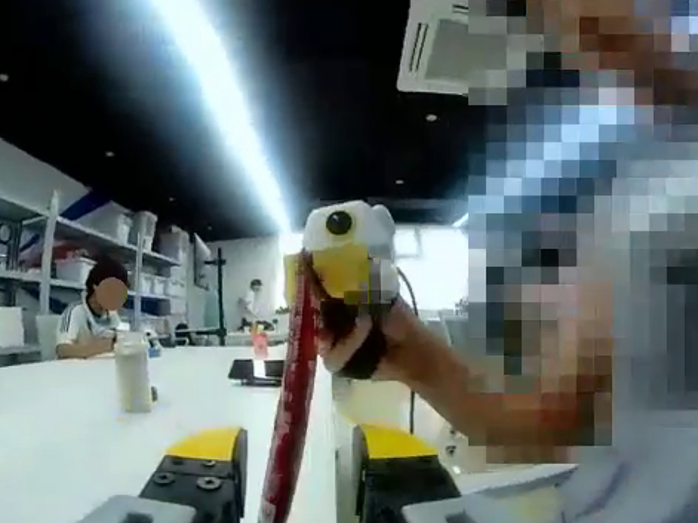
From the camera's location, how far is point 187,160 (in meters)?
3.11

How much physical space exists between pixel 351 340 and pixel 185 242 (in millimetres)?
5061

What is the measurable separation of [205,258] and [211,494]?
7.751ft

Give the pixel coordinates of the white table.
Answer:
(9, 445)

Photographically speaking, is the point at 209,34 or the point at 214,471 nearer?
the point at 214,471

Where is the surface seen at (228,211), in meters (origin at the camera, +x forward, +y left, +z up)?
(4.760, 1.917, 0.840)

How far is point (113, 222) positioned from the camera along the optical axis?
9.405 feet

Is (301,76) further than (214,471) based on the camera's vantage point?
Yes

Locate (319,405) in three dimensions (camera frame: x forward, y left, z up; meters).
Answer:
(0.619, 0.058, -0.306)

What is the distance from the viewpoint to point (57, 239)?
2.21 metres

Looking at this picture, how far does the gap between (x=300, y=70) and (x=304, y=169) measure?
1712mm

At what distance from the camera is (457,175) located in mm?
4112

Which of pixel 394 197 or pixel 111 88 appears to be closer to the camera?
pixel 111 88

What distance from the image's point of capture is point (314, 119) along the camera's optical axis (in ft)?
9.23

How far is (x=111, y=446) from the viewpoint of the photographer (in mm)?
296

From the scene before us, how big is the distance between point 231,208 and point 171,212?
1.00 meters

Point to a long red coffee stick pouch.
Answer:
[288,415]

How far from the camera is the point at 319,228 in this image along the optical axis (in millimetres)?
275

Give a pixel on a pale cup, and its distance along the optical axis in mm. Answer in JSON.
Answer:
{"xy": [132, 372], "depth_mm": 482}

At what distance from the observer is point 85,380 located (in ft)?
2.13
